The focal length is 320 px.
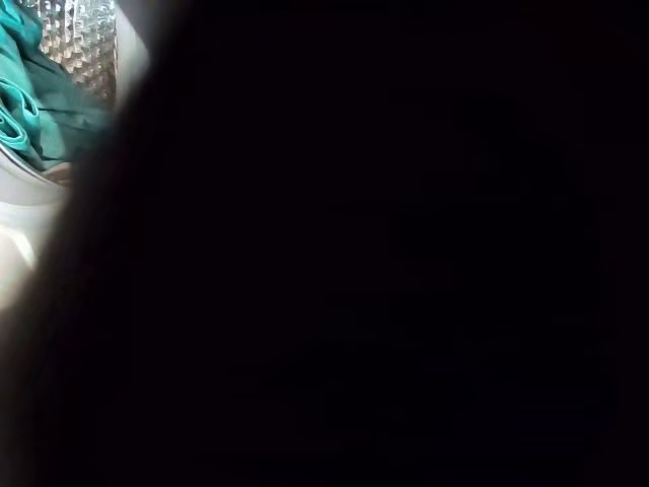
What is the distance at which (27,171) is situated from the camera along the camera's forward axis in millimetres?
292

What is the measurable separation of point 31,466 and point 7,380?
0.06m

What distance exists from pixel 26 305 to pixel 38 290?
0.02 m

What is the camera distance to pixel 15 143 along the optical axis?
11.63 inches

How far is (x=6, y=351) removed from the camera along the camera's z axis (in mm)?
219

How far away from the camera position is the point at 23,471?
0.19 metres

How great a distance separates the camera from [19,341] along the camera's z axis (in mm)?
224

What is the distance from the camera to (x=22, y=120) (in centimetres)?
31.2

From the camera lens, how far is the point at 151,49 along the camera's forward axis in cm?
17.4

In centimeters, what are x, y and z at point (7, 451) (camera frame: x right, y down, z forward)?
(-20.6, 12.2, 19.8)

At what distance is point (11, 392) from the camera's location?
0.20 metres

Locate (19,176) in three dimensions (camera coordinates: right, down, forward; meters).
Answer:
(-0.284, -0.078, 0.288)

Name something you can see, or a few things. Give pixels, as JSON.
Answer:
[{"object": "teal garment", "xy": [34, 113]}]
